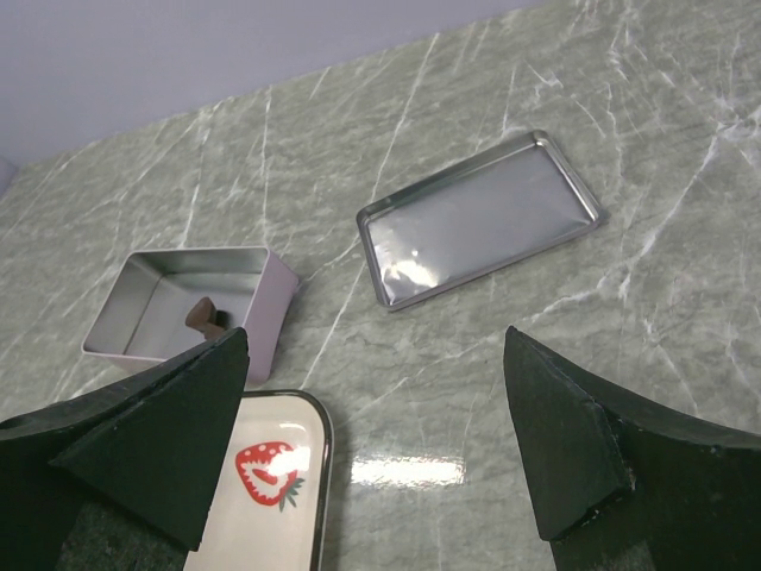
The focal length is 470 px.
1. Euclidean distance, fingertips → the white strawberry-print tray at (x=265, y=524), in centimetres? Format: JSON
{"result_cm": 26.3}
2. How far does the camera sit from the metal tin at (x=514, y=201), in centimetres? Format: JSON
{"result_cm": 40.7}
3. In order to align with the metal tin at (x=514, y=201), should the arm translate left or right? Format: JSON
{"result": "right"}
